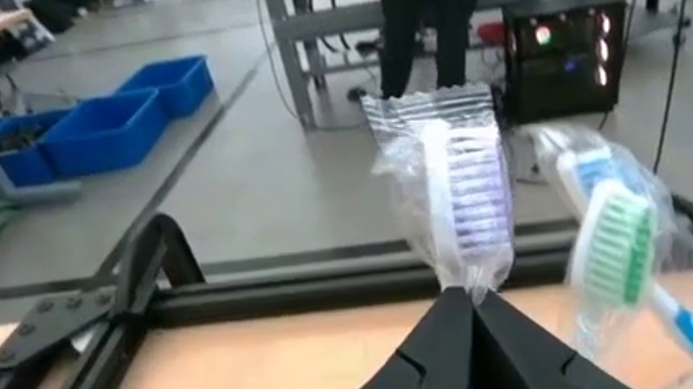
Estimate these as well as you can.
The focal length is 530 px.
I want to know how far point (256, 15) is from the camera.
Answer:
480.7 centimetres.
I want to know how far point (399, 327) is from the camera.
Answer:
30.7 centimetres.
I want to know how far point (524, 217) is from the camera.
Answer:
172.5 centimetres.
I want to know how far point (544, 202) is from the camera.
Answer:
176.1 centimetres.
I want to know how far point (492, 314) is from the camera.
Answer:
8.8 centimetres.
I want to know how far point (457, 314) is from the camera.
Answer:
8.8 centimetres.
